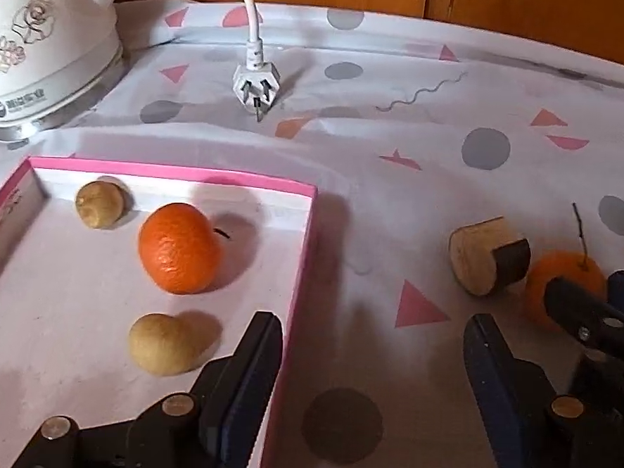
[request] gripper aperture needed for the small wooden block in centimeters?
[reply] To grasp the small wooden block, the gripper must open about 3.8cm.
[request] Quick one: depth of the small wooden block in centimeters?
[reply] The camera sees the small wooden block at a depth of 18.2cm.
